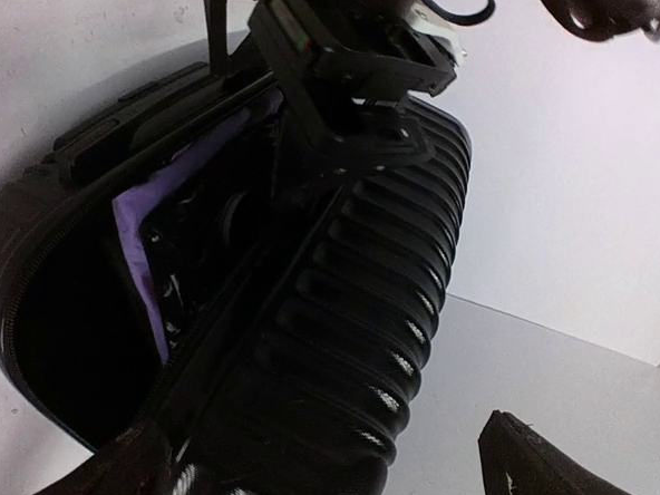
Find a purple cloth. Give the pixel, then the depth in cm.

<137, 243>, 24.5 cm

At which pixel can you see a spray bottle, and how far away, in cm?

The camera can't see the spray bottle from here.

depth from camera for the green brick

I don't see any green brick in this image.

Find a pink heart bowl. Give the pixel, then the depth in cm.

This image doesn't seem to have a pink heart bowl in it.

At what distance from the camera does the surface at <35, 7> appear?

approx. 16.1 cm

